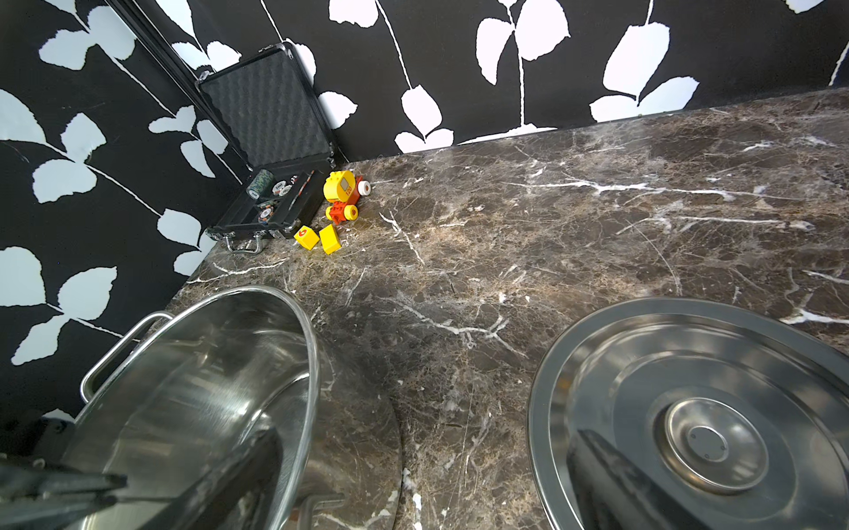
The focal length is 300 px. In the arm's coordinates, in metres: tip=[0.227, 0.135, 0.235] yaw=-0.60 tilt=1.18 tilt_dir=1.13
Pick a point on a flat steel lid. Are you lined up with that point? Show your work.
Flat steel lid: pixel (688, 389)
Where the gripper would land if it went straight down: (512, 501)
Gap right in the image: about 0.160 m
Gap up in the image: about 0.069 m
Image right, in the arm's axes = (cos(yaw), sin(yaw)) = (cos(-0.60), sin(-0.60)) = (0.825, -0.565)
Image up, in the arm's axes = (-sin(yaw), cos(yaw)) = (0.565, 0.825)
Move = gap right * image right + gap up * image up = 0.160 * (0.825, -0.565) + 0.069 * (0.565, 0.825) = (0.171, -0.033) m
New position = tip + move = (0.227, 0.135) + (0.171, -0.033) = (0.398, 0.102) m
Length of the move = sqrt(0.171^2 + (-0.033)^2) = 0.174 m
Lined up (within 0.02 m)? 0.174 >= 0.02, so no
